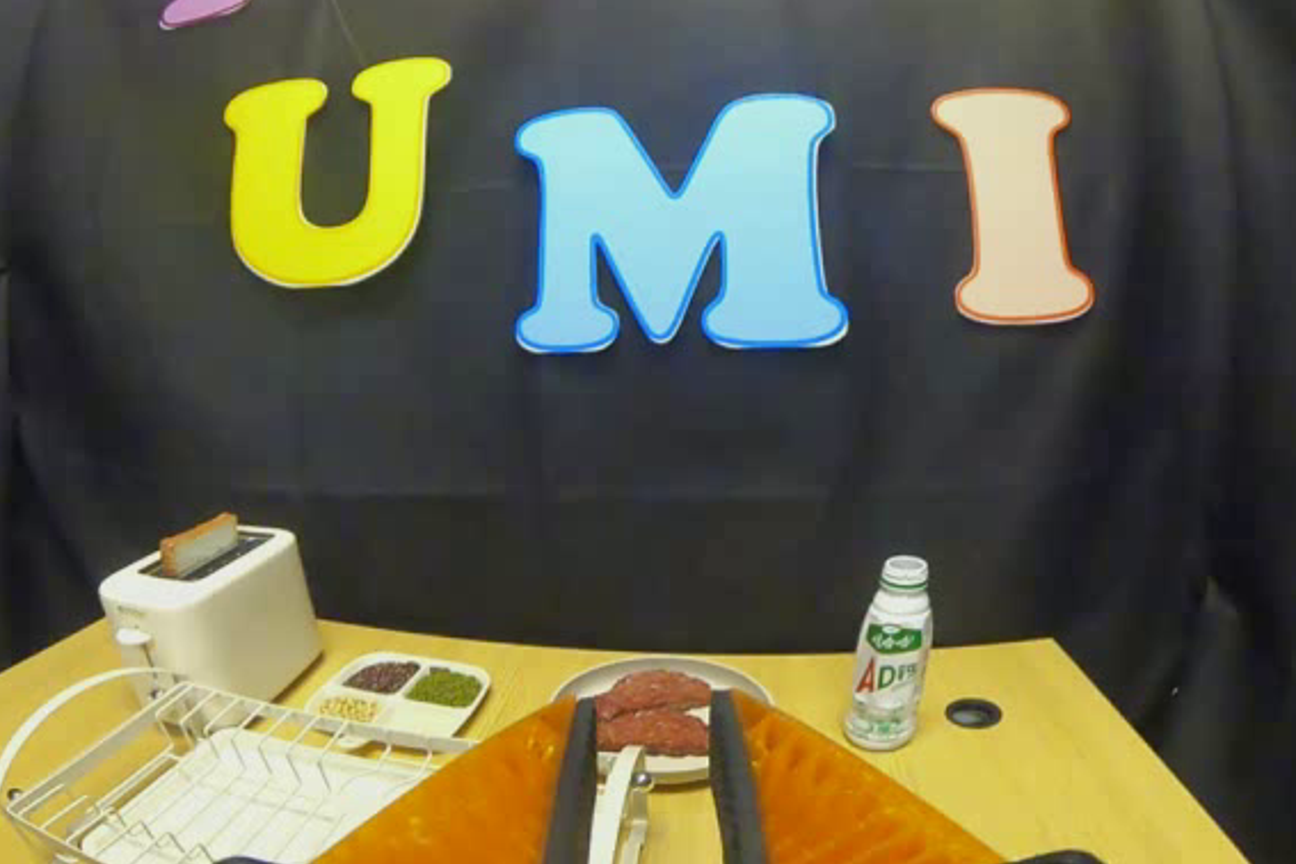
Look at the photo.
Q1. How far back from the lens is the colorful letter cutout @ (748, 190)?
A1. 28.3 inches

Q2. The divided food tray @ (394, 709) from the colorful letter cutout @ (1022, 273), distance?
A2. 30.7 inches

